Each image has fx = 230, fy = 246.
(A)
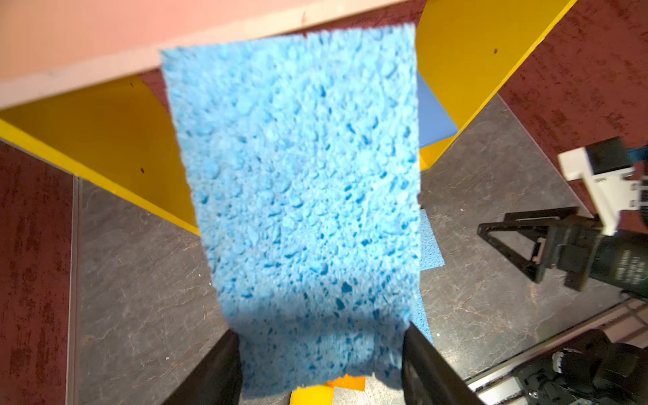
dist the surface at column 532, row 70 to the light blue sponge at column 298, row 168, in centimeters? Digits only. 83.7
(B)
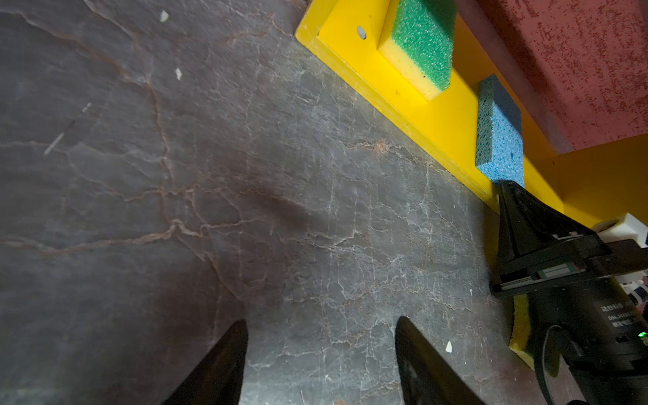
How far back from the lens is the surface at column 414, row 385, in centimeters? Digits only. 8.0
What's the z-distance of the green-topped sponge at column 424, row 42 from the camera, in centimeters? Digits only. 18.8
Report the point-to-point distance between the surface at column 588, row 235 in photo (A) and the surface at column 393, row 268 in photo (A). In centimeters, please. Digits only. 28.1
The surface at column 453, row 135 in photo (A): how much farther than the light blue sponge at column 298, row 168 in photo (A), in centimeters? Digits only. 36.4
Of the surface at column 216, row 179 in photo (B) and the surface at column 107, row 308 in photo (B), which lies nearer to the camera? surface at column 107, row 308 in photo (B)
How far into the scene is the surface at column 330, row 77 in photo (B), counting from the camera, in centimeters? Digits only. 17.2
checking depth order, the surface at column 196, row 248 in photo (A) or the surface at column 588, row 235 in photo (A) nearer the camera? surface at column 588, row 235 in photo (A)
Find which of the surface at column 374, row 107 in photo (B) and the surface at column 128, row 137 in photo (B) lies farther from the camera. surface at column 374, row 107 in photo (B)
